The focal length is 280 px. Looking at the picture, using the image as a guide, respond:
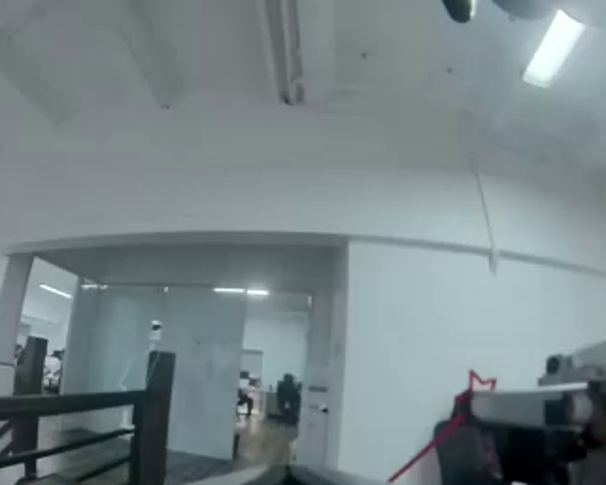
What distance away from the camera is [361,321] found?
1.344m

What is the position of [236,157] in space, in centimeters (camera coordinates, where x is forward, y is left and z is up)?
(179.9, 39.9, 54.0)

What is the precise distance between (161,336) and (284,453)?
6.789 ft

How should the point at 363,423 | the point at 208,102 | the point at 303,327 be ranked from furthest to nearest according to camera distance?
the point at 303,327 → the point at 208,102 → the point at 363,423

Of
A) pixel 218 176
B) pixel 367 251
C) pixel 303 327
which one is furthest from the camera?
pixel 303 327

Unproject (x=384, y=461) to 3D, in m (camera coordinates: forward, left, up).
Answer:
(1.042, -0.410, -0.977)

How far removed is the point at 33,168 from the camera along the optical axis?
2.002 m

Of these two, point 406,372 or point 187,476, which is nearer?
point 406,372

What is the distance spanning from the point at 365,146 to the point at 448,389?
143.1 centimetres

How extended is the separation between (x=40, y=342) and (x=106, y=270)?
1681 millimetres

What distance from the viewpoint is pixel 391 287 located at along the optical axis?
1.415 metres

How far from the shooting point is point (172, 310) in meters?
3.106

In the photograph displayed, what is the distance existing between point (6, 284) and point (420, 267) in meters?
3.378

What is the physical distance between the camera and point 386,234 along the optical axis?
1.520 meters

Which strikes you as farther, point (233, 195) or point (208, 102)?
point (208, 102)

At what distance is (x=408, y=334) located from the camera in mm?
1306

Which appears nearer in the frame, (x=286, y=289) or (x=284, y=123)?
(x=284, y=123)

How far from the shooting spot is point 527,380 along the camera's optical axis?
117.9 cm

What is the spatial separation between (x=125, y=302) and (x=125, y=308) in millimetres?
76

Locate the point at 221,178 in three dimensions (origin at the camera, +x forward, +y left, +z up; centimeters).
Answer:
(174.0, 48.1, 40.3)

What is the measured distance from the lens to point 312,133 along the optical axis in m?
1.842

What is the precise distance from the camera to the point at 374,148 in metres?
1.771

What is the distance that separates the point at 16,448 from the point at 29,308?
4061 mm
